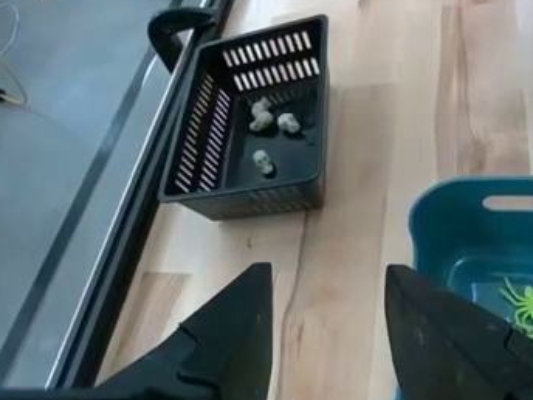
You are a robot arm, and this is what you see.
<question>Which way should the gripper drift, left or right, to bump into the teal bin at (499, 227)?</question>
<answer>right</answer>
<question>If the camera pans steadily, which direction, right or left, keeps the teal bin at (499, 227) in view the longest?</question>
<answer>right</answer>
